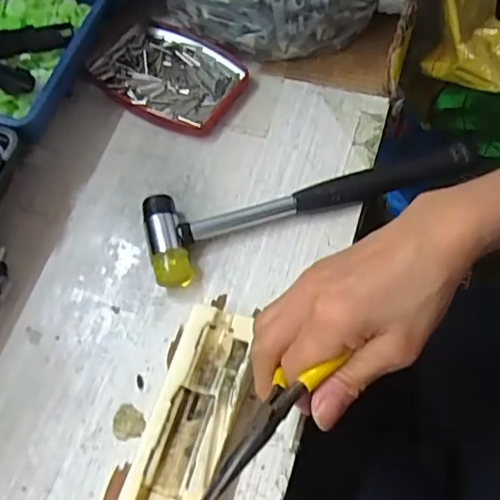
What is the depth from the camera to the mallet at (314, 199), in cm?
38.6
